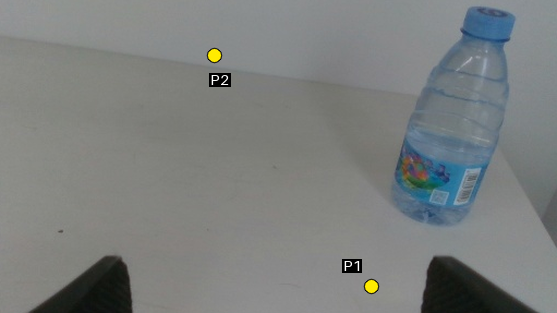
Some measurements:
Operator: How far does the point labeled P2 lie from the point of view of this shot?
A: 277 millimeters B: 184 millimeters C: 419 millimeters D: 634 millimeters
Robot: D
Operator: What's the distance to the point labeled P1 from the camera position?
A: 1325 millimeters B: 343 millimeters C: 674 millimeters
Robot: B
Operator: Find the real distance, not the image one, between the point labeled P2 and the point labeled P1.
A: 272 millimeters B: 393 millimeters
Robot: B
